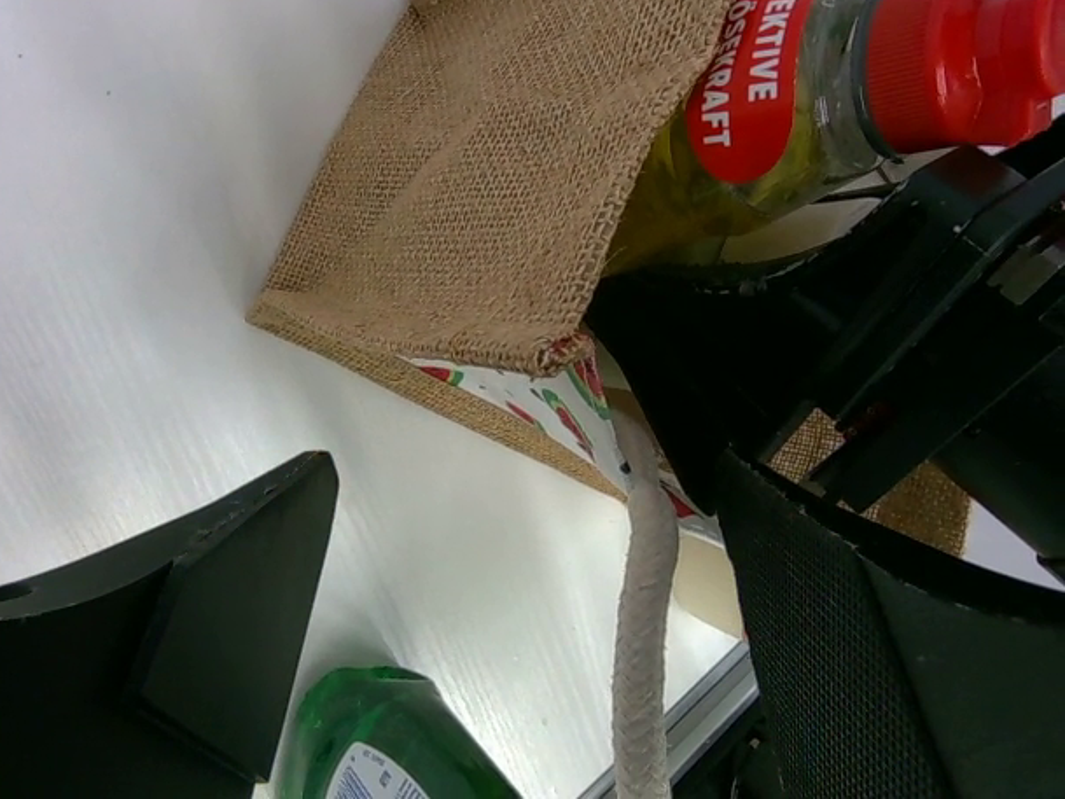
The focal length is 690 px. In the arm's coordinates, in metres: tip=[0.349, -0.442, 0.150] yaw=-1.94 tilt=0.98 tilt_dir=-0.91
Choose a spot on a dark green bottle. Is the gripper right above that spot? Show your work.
Dark green bottle: at (375, 736)
Spot straight below the gripper: (315, 411)
Offset right in the picture ≈ 0.003 m
Offset up in the picture ≈ -0.106 m
Picture right, in the arm's axes = (cos(yaw), sin(yaw)) = (cos(-1.94), sin(-1.94)) = (-0.361, -0.933)
Picture up, in the arm's axes = (-sin(yaw), cos(yaw)) = (0.933, -0.361)
Move = offset right × picture right + offset up × picture up = 0.003 × (-0.361, -0.933) + (-0.106) × (0.933, -0.361) = (-0.100, 0.035) m
Target = tip + move = (0.349, -0.442) + (-0.100, 0.035) = (0.249, -0.407) m
Distance to move = √((-0.100)² + 0.035²) = 0.106 m
Lined up (within 0.02 m)? 0.106 ≥ 0.02, so no
